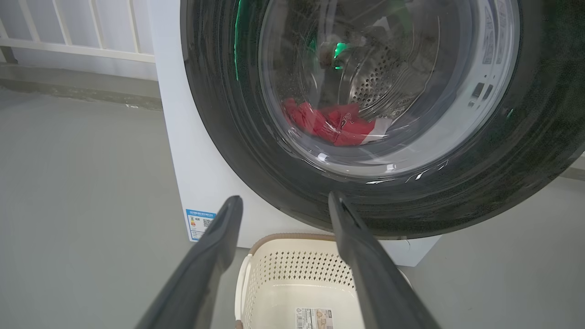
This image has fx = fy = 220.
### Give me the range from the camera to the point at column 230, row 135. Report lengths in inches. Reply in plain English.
From where the picture was taken, the point at column 230, row 135 is about 12.6 inches away.

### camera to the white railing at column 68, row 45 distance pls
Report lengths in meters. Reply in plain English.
From the lens, the white railing at column 68, row 45 is about 0.874 meters away.

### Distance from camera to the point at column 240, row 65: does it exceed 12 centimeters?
yes

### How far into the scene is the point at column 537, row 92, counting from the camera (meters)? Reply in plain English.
The point at column 537, row 92 sits 0.254 meters from the camera.

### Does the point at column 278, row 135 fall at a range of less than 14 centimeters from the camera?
no

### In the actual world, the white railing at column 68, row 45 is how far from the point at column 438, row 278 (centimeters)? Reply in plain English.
As the crow flies, the white railing at column 68, row 45 to the point at column 438, row 278 is 153.1 centimeters.

